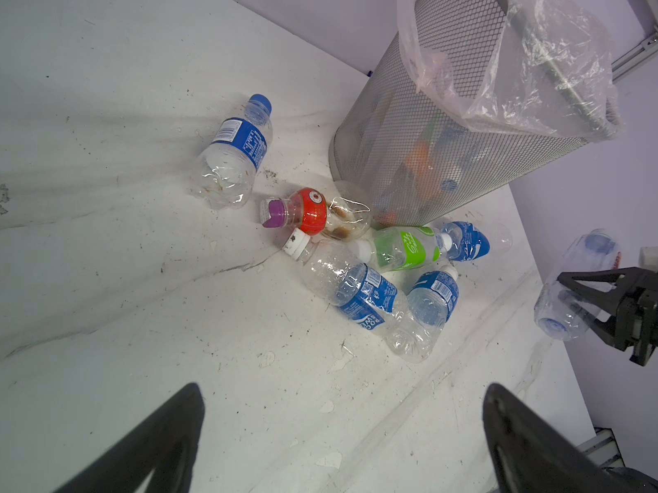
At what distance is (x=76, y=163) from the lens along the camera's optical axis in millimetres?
281

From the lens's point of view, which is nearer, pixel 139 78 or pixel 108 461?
pixel 108 461

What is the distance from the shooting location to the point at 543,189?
74.8 cm

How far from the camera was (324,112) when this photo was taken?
19.07 inches

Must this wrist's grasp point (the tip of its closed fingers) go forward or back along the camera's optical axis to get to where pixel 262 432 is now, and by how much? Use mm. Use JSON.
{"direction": "forward", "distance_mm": 179}

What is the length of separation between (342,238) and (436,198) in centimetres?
13.6

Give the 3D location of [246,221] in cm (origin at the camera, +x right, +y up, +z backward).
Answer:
(-9.8, 2.8, -34.4)

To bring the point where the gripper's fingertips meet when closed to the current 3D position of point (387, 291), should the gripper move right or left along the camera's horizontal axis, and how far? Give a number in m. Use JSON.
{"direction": "right", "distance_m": 0.064}

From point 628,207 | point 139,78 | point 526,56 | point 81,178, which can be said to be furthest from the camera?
point 628,207

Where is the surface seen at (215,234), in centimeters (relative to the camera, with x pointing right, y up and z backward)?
(-12.6, 1.3, -32.0)

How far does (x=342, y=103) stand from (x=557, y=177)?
0.641 m

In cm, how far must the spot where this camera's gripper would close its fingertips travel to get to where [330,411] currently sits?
24.7

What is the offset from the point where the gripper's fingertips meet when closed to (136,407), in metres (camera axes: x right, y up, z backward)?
(-0.162, -0.074, -0.145)

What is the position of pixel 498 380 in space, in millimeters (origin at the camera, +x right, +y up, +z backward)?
(291, -214, -459)

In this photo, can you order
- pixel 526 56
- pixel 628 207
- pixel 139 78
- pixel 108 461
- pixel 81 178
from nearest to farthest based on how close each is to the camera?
pixel 108 461
pixel 526 56
pixel 81 178
pixel 139 78
pixel 628 207

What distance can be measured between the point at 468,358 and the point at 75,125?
580 mm

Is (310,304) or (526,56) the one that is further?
(310,304)

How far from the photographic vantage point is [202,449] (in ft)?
0.817

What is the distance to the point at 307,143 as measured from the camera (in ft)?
1.438

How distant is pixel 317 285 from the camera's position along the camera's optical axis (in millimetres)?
325

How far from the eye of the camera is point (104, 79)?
1.056ft

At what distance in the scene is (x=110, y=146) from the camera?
30.1 centimetres

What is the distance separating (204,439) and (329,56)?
60.2 centimetres

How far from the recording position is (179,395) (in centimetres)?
8.9

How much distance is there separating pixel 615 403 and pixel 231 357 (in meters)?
0.813

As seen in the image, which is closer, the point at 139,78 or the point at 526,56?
the point at 526,56
